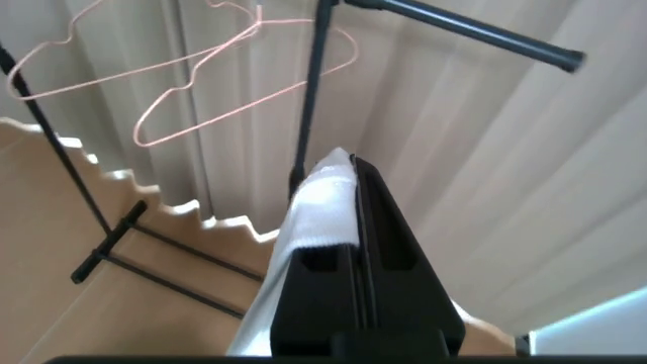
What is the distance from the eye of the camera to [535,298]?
1.159 m

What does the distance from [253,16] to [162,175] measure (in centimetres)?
86.2

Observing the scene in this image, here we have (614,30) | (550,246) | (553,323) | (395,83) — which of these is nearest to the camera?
(614,30)

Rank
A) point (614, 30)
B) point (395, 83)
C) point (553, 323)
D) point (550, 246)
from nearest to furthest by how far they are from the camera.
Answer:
1. point (614, 30)
2. point (395, 83)
3. point (550, 246)
4. point (553, 323)

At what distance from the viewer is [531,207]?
0.882 meters

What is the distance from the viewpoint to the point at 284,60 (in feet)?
2.784

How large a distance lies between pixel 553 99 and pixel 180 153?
3.951 ft

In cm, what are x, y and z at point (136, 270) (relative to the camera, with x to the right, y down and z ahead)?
(-74.8, 35.1, 131.7)

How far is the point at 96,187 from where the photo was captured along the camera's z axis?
5.032 ft

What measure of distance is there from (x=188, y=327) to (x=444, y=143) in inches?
43.56

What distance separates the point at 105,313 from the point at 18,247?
1.602 ft

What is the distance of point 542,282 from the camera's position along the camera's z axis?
3.554 ft

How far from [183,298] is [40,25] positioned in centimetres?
106.1

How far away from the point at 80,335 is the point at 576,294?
170.1 cm

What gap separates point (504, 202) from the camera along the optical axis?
2.960ft

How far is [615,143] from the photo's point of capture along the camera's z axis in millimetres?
677

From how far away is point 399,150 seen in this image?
89.2 centimetres

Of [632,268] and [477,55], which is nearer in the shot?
[477,55]

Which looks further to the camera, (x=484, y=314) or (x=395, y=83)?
(x=484, y=314)

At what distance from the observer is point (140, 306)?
1244mm

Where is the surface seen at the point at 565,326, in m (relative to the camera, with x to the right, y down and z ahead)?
(0.870, 0.509, 1.164)

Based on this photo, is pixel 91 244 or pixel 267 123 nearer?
pixel 267 123

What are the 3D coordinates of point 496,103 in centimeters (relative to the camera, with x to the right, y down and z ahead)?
(37.9, -17.4, 70.9)
